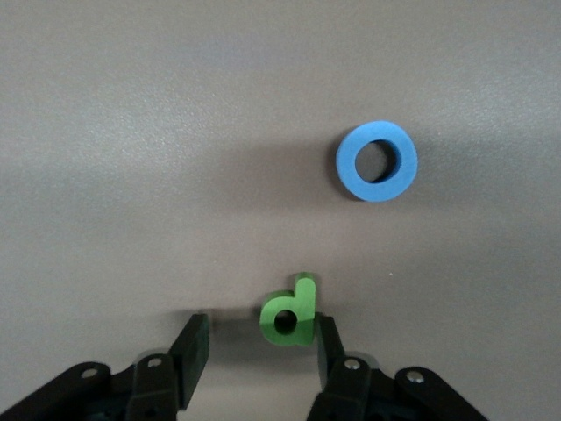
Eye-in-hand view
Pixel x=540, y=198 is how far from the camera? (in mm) 147 millimeters.
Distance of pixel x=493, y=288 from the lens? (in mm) 154 millimeters.
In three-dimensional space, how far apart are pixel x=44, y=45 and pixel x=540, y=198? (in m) 0.219 meters.
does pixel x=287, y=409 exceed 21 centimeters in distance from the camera No.
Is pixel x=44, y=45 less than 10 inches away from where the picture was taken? Yes.
